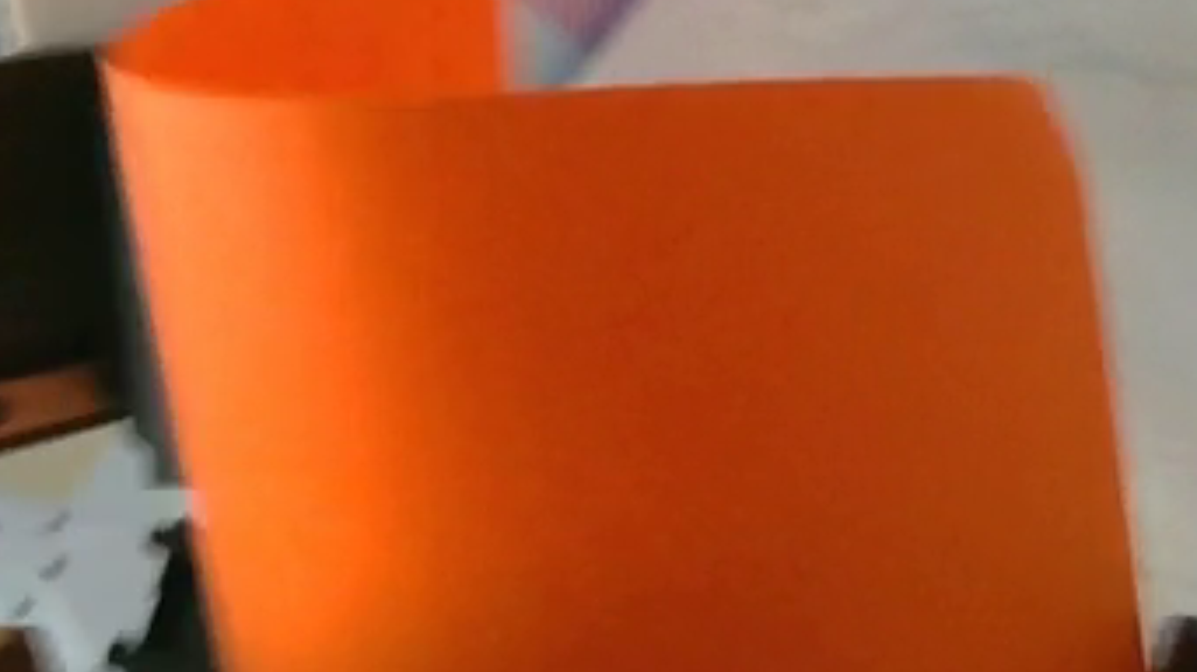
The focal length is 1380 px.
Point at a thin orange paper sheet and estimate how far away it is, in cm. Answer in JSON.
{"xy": [649, 439], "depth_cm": 7.4}
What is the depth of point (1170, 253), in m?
0.47
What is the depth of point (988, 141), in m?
0.08
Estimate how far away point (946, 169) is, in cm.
7.6
